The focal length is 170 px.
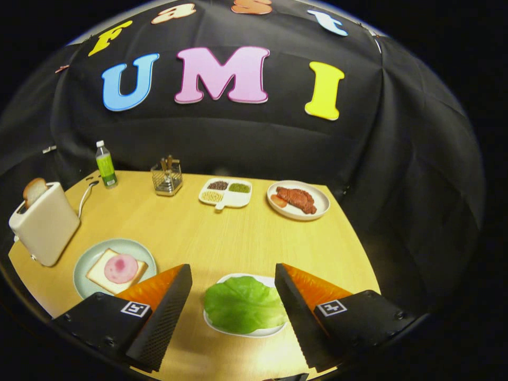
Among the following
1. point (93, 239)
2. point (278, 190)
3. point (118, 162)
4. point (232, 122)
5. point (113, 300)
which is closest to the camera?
point (113, 300)

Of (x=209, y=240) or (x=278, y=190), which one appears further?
(x=278, y=190)

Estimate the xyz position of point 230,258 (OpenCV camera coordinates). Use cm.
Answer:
(-4.6, 16.1, 32.8)

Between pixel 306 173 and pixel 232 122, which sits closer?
pixel 232 122

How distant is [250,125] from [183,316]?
685 millimetres

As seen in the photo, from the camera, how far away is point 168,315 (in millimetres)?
66

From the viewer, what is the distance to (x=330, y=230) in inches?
16.78

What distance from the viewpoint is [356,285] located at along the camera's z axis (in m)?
0.27

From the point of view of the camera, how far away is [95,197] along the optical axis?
46.0 centimetres

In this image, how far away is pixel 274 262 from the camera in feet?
1.08

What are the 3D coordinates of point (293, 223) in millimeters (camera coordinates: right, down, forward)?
(106, 98, 448)

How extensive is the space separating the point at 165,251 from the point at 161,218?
13.4 cm

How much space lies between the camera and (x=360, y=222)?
721 millimetres

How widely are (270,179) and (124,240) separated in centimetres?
61.4

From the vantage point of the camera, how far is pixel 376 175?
0.64 m

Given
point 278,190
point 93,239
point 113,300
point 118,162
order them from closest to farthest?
1. point 113,300
2. point 93,239
3. point 278,190
4. point 118,162

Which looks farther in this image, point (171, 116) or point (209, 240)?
point (171, 116)

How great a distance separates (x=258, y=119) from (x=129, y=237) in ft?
2.02

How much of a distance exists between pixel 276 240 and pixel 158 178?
1.347 ft

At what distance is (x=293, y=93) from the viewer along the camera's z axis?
1.809 ft

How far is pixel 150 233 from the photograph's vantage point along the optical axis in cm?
36.0

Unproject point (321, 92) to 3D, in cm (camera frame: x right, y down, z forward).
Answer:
(27.3, -44.2, 54.2)

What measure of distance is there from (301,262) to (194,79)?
754 mm
